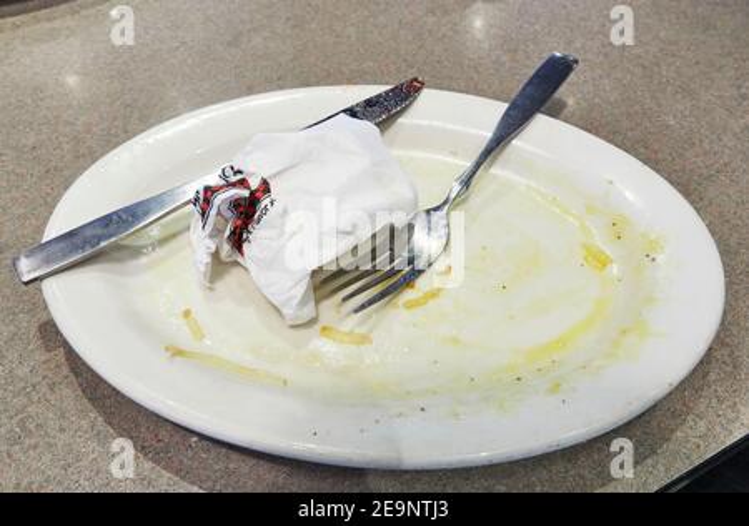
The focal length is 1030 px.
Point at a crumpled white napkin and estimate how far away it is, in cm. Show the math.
Location: (298, 207)
Opposite edges: (197, 267), (390, 153)
Apparent size = √((390 − 197)² + (267 − 153)²) = 224 px
Physical size ≈ 9.7 cm
Distance from the camera = focal length × physical size ÷ apparent size = 1030 × 9.7 ÷ 224 = 44.6 cm
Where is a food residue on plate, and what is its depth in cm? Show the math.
Location: (225, 365)
Opposite edges: (163, 348), (287, 383)
Apparent size = √((287 − 163)² + (383 − 348)²) = 129 px
Physical size ≈ 5.2 cm
Distance from the camera = focal length × physical size ÷ apparent size = 1030 × 5.2 ÷ 129 = 41.5 cm
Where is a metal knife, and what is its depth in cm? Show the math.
Location: (173, 198)
Opposite edges: (17, 272), (423, 85)
Apparent size = √((423 − 17)² + (272 − 85)²) = 447 px
Physical size ≈ 19.5 cm
Distance from the camera = focal length × physical size ÷ apparent size = 1030 × 19.5 ÷ 447 = 44.9 cm
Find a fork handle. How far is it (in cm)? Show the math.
Location: (518, 115)
Opposite edges: (443, 205), (568, 55)
Apparent size = √((568 − 443)² + (205 − 55)²) = 195 px
Physical size ≈ 10.1 cm
Distance from the camera = focal length × physical size ÷ apparent size = 1030 × 10.1 ÷ 195 = 53.3 cm
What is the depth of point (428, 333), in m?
0.437
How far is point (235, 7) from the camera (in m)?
0.682
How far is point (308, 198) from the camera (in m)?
0.444
